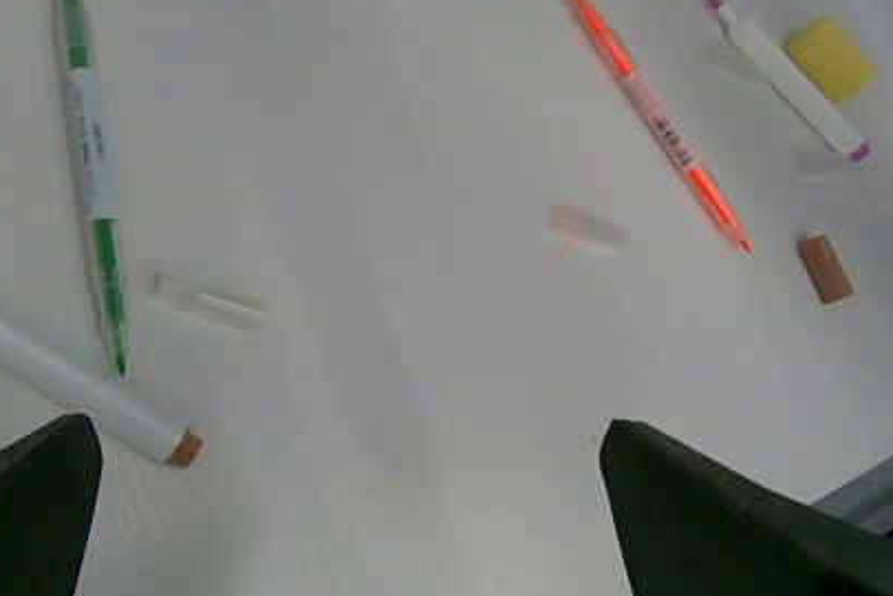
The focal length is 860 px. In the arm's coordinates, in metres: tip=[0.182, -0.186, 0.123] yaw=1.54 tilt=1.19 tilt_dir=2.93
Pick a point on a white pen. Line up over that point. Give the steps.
White pen: at (124, 416)
Spot straight below the gripper: (194, 503)
Error right in the picture ≈ -0.023 m
Error up in the picture ≈ 0.023 m
Picture right, in the arm's axes = (cos(yaw), sin(yaw)) = (cos(1.54), sin(1.54)) = (0.031, 1.000)
Picture up, in the arm's axes = (-sin(yaw), cos(yaw)) = (-1.000, 0.031)
Move = error right · picture right + error up · picture up = -0.023 · (0.031, 1.000) + 0.023 · (-1.000, 0.031) = (-0.024, -0.022) m
Target = tip + move = (0.182, -0.186) + (-0.024, -0.022) = (0.158, -0.208) m
Distance to move = √((-0.024)² + (-0.022)²) = 0.033 m
Lined up to begin with (within 0.02 m)? 0.033 ≥ 0.02, so no
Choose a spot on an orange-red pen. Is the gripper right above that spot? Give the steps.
Orange-red pen: at (614, 51)
Spot straight below the gripper: (194, 503)
Error right in the picture ≈ 0.165 m
Error up in the picture ≈ 0.197 m
Picture right, in the arm's axes = (cos(yaw), sin(yaw)) = (cos(1.54), sin(1.54)) = (0.031, 1.000)
Picture up, in the arm's axes = (-sin(yaw), cos(yaw)) = (-1.000, 0.031)
Move = error right · picture right + error up · picture up = 0.165 · (0.031, 1.000) + 0.197 · (-1.000, 0.031) = (-0.192, 0.171) m
Target = tip + move = (0.182, -0.186) + (-0.192, 0.171) = (-0.010, -0.015) m
Distance to move = √((-0.192)² + 0.171²) = 0.257 m
Lined up (within 0.02 m)? 0.257 ≥ 0.02, so no
